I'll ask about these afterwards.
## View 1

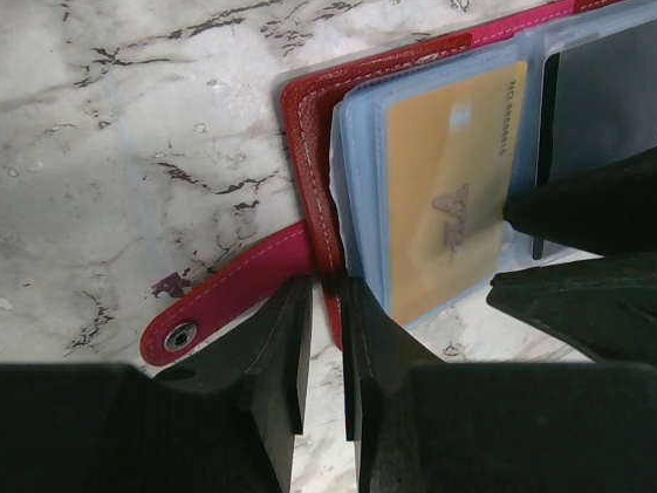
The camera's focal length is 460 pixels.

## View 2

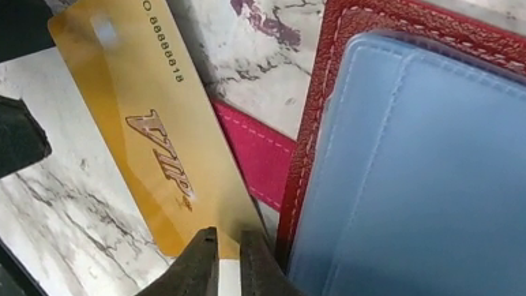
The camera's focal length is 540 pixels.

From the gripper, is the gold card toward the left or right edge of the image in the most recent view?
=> left
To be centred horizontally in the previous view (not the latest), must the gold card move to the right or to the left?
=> left
